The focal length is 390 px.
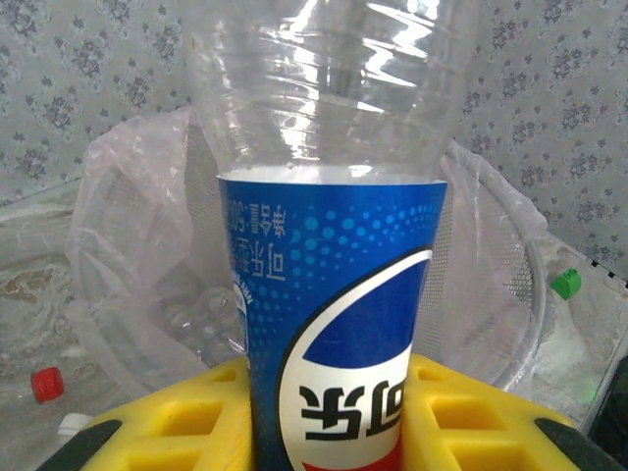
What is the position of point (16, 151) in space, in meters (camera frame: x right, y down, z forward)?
(-0.419, -0.117, 0.527)

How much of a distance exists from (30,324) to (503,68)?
80.3 centimetres

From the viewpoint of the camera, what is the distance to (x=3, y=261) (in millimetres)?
481

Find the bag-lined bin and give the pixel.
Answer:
(496, 294)

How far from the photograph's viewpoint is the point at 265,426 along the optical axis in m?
0.07

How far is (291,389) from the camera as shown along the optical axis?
0.209 ft

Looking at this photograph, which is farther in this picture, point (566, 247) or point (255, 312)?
point (566, 247)

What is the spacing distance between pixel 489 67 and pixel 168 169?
0.66 m

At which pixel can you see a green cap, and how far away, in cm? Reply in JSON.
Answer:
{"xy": [564, 283], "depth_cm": 58.0}

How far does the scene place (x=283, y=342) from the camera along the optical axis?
0.206ft

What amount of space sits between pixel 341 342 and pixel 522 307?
0.606ft

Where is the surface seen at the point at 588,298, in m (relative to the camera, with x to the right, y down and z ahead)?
(0.416, 0.097, 0.588)

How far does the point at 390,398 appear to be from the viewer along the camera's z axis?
0.07 m

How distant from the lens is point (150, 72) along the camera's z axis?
59.4 cm

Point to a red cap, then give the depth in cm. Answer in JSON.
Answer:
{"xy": [46, 383], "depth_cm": 35.9}

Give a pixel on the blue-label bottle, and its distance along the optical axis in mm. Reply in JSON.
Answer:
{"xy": [333, 294], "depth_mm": 59}

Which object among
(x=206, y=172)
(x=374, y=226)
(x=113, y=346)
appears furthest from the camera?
(x=206, y=172)

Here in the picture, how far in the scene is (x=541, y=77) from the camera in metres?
0.64

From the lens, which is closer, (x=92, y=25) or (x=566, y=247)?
(x=92, y=25)

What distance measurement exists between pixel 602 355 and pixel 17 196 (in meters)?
0.86

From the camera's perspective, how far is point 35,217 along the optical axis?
0.53 meters
